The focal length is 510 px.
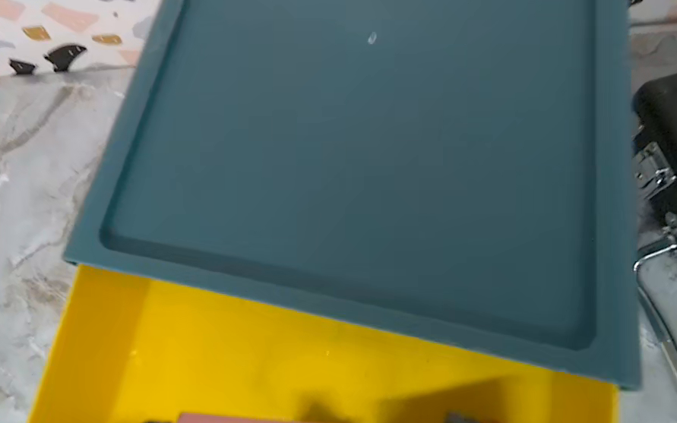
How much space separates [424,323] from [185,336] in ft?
0.401

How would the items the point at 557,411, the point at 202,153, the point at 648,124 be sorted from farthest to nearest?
the point at 648,124, the point at 557,411, the point at 202,153

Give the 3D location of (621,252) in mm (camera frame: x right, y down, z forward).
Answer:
(86, 11, 163)

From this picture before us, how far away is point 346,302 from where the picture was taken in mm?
163

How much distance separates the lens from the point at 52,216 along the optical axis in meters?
0.425

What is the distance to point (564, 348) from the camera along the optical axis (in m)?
0.157

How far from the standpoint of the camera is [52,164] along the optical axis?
1.444ft

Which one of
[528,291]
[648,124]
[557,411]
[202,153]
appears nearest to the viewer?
[528,291]

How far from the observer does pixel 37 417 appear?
0.580ft

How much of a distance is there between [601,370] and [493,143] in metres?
0.071

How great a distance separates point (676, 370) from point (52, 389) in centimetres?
36.8

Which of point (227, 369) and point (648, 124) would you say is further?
point (648, 124)

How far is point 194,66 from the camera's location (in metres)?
0.198

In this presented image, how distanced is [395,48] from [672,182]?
10.20 inches

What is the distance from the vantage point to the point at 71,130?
45.0 centimetres

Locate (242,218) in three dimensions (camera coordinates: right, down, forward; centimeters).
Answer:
(-3.4, 0.2, 17.6)

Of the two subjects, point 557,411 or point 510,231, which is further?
point 557,411

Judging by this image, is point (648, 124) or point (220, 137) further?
point (648, 124)

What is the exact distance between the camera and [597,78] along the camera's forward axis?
0.595 ft

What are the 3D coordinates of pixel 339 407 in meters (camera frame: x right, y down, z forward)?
(0.000, 0.075, 0.222)

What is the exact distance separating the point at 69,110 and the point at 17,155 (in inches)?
2.31

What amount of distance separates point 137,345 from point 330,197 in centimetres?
12.1

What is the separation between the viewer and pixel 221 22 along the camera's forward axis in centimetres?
20.4
